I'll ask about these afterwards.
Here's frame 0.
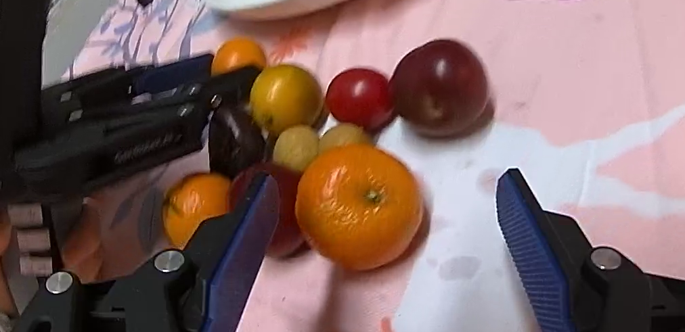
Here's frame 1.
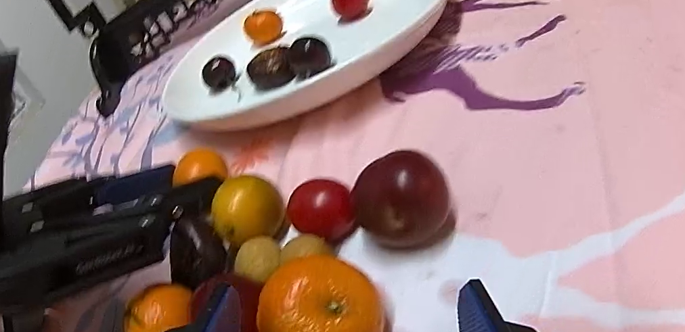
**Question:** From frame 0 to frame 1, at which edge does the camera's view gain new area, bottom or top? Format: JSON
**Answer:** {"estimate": "top"}

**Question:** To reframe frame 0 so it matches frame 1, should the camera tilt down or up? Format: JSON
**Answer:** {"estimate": "up"}

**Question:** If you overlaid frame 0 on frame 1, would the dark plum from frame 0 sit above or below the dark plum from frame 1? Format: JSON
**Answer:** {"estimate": "above"}

